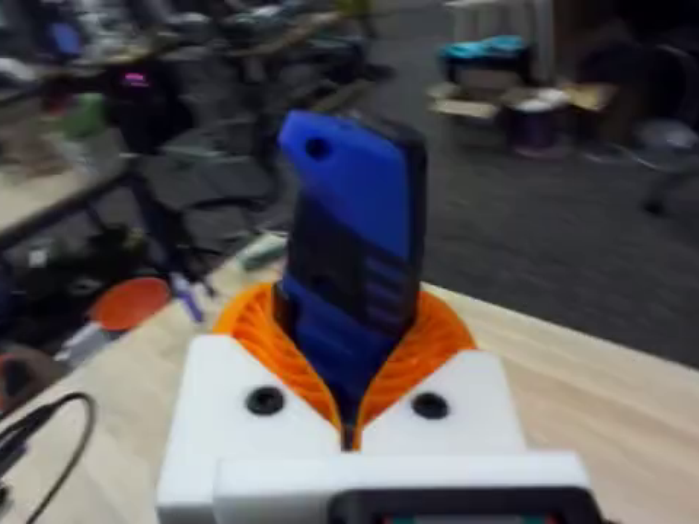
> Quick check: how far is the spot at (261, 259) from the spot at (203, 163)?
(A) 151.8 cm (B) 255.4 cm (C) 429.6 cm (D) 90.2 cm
(B)
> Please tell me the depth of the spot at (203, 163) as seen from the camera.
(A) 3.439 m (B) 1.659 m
(A)
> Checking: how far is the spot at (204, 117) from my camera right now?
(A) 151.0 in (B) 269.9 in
(A)
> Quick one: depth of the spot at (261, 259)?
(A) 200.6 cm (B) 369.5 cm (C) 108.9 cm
(C)
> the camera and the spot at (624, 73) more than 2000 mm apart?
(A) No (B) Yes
(B)
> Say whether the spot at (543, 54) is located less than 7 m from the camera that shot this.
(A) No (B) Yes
(B)
